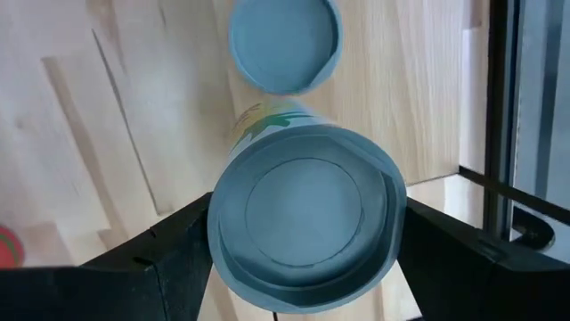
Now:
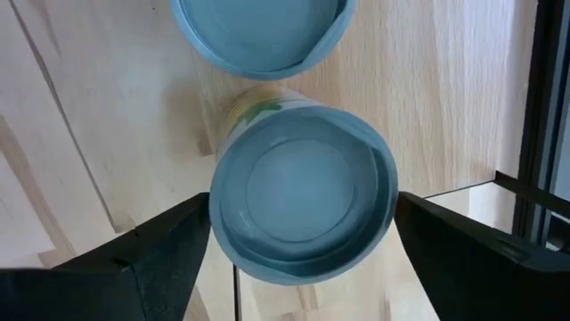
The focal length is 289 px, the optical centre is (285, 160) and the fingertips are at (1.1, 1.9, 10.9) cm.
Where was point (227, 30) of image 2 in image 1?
[257, 59]
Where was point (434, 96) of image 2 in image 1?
[406, 105]
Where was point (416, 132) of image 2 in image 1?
[393, 131]
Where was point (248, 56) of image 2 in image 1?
[272, 80]
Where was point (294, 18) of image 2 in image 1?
[301, 53]
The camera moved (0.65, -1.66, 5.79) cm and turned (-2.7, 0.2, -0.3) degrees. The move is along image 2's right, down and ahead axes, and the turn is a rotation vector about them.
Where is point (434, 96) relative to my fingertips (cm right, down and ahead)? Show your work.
In image 1: (406, 105)
Lens distortion: small
Without the rotation = (406, 105) rotated by (2.7, -0.2, 0.3) degrees = (406, 91)
Disparity in x = 406 - 434 = -28 px
Pixels from centre = 406 - 285 = 121 px
Depth = (focal length · move right - pixels from centre · move ahead) / disparity = (289 · 0.65 - 121 · 5.79) / (-28) = (187.85 - 700.59) / (-28) = -512.74 / (-28) = 18.3 cm
Right of the camera = (x - centre x) · depth / focal length = (434 - 285) · 18.3 / 289 = 9.4 cm
Down from the camera = (y - centre y) · depth / focal length = (96 - 160) · 18.3 / 289 = -4.1 cm
Offset = (right, down, depth) - fingertips = (9.4, -4.1, 18.3) - (1.1, 1.9, 10.9) = (8.3, -6.0, 7.4) cm
Between the fingers? no
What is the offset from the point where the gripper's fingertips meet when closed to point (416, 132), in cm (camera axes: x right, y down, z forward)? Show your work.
In image 1: (393, 131)
Lens distortion: small
Without the rotation = (393, 131) rotated by (2.7, -0.2, 0.3) degrees = (393, 118)
Disparity in x = 393 - 416 = -23 px
Pixels from centre = 393 - 285 = 108 px
Depth = (focal length · move right - pixels from centre · move ahead) / disparity = (289 · 0.65 - 108 · 5.79) / (-23) = (187.85 - 625.32) / (-23) = -437.47 / (-23) = 19.0 cm
Right of the camera = (x - centre x) · depth / focal length = (416 - 285) · 19.0 / 289 = 8.6 cm
Down from the camera = (y - centre y) · depth / focal length = (132 - 160) · 19.0 / 289 = -1.8 cm
Offset = (right, down, depth) - fingertips = (8.6, -1.8, 19.0) - (1.1, 1.9, 10.9) = (7.5, -3.7, 8.1) cm
Between the fingers? no
